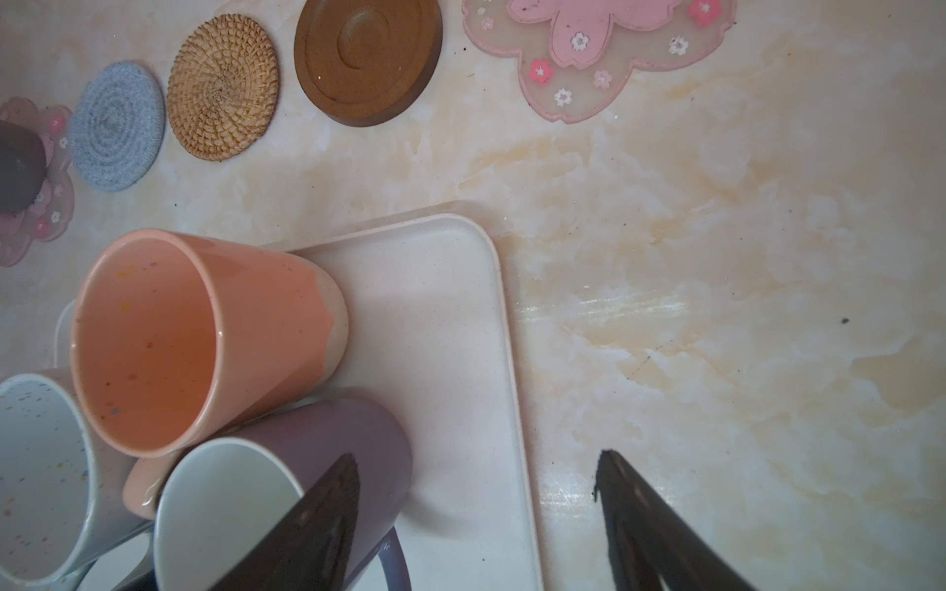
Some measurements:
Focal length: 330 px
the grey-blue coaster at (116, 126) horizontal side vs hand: left
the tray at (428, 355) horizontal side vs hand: left
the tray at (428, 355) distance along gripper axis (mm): 105
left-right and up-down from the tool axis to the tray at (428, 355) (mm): left 29 and down 40
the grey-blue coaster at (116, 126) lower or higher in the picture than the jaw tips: higher
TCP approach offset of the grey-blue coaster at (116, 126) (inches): 10
